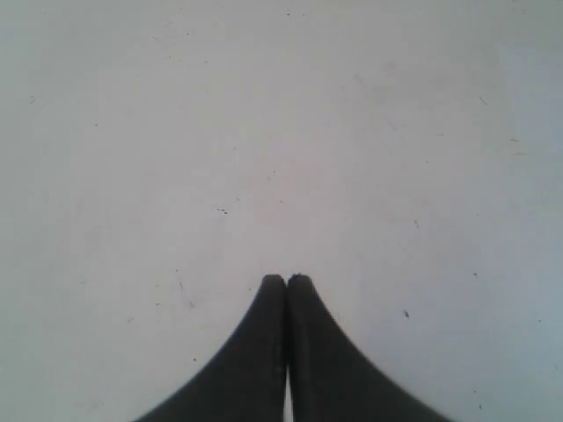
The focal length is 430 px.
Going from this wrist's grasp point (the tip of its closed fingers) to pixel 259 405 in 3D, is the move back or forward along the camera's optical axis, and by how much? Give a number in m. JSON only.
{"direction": "back", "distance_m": 0.058}

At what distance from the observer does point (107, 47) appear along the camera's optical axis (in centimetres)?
52.1

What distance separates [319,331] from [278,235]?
8.63 inches

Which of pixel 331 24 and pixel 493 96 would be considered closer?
pixel 493 96

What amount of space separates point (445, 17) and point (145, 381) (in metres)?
0.557

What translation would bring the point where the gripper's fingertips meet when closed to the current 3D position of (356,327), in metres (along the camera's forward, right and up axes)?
(0.136, 0.043, -0.048)

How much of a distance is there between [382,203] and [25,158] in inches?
11.72

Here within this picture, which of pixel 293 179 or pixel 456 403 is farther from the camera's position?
pixel 293 179

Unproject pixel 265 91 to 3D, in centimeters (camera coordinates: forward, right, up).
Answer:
(44.6, -1.5, 10.3)

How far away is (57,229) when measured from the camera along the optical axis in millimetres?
312

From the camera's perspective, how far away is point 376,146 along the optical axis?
0.379 meters

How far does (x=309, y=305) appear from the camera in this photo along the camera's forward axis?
3.83 inches

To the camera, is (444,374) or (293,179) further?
(293,179)

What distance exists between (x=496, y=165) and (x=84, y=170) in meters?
0.338

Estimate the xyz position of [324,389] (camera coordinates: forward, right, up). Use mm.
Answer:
(67, 7, -30)

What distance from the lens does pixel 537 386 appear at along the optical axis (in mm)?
234

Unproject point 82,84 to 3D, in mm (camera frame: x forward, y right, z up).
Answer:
(460, -208, 112)

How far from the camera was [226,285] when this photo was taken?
0.905ft

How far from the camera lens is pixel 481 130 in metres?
0.395

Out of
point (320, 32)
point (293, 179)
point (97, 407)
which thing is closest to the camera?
point (97, 407)

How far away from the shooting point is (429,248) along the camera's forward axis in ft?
0.977

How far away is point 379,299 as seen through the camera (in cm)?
26.9

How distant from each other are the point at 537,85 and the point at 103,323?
0.456 meters

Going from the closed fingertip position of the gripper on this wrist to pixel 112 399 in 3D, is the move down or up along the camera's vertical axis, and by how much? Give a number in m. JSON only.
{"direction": "down", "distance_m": 0.076}

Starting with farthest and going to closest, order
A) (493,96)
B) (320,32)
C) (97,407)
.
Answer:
(320,32) > (493,96) > (97,407)

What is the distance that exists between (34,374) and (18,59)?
15.86 inches

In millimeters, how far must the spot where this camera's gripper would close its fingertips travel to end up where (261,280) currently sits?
161
